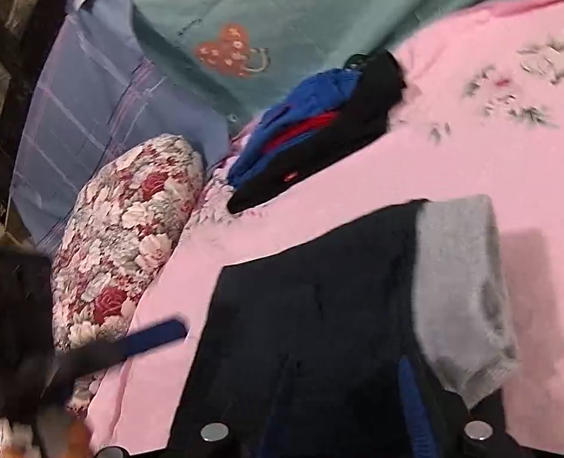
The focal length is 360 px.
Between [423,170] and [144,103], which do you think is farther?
[144,103]

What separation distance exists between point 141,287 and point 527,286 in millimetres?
669

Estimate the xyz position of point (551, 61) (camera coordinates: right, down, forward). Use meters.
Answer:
(0.299, -0.213, 0.305)

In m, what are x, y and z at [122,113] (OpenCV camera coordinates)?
(-0.470, -0.339, 0.943)

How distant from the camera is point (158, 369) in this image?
0.434 m

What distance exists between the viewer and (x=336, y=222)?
380 mm

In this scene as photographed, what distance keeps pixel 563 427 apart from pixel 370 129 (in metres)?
0.406

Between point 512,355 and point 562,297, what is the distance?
2.86 inches

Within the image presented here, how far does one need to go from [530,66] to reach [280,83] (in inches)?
21.57

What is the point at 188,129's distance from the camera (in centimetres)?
86.9

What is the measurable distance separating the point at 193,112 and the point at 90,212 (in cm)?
39.0

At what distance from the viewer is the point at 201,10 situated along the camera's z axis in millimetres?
669

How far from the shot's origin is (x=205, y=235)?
65.6 centimetres

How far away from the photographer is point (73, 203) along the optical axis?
1.342 m

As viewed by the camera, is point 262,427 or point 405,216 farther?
point 405,216

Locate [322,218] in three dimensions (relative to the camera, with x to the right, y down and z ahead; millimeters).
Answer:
(45, -12, 409)

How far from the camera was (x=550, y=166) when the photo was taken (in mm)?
222

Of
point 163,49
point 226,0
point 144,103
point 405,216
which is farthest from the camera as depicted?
point 144,103

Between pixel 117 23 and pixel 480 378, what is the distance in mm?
939

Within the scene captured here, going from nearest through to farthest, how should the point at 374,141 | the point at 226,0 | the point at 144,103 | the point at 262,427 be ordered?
the point at 262,427 < the point at 374,141 < the point at 226,0 < the point at 144,103

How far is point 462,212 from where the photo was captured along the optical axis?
160 mm

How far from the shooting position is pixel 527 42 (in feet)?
1.179

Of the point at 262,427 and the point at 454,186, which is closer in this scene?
the point at 262,427
